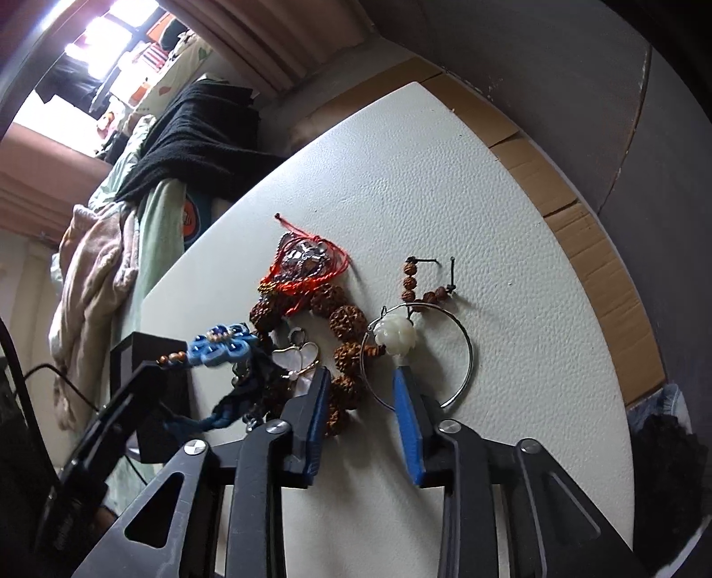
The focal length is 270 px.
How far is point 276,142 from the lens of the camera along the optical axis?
1.006 metres

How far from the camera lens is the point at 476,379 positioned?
0.352 ft

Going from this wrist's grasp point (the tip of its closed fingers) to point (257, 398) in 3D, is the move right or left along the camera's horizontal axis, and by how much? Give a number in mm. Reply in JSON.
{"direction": "left", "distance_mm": 56}

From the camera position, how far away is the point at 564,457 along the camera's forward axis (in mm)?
78

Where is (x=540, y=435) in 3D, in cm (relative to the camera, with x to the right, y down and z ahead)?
(7.6, 5.4, 8.7)

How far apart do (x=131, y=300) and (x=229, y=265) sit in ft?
1.066

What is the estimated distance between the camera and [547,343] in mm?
94

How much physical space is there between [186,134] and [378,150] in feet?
2.348

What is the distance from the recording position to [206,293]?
0.219 m

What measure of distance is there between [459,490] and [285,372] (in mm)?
117

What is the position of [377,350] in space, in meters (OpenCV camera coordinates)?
(0.008, 0.020, 0.125)

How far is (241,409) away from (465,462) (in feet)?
0.379

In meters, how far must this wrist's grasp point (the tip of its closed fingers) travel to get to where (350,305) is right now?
0.039

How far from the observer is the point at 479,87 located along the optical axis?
1.883 ft

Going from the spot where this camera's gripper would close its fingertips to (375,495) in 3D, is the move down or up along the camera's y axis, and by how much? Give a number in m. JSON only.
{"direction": "down", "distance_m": 0.060}

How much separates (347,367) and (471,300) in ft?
0.213

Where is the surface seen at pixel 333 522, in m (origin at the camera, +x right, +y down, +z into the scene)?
(-0.015, 0.124, 0.121)

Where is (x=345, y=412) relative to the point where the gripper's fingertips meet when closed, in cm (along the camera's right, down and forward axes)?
(-0.8, 1.7, 0.2)

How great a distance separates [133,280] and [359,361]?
47.6 centimetres

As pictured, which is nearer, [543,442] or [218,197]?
[543,442]

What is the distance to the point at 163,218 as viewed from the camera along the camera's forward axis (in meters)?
0.419

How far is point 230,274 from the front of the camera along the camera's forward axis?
20.5 cm

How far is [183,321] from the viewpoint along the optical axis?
0.232 meters

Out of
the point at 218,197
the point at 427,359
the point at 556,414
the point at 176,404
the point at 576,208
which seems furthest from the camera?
the point at 218,197

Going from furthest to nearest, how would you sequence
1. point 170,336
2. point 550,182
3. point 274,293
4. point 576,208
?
1. point 550,182
2. point 576,208
3. point 170,336
4. point 274,293

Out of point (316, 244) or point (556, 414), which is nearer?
point (556, 414)

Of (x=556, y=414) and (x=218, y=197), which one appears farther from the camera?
(x=218, y=197)
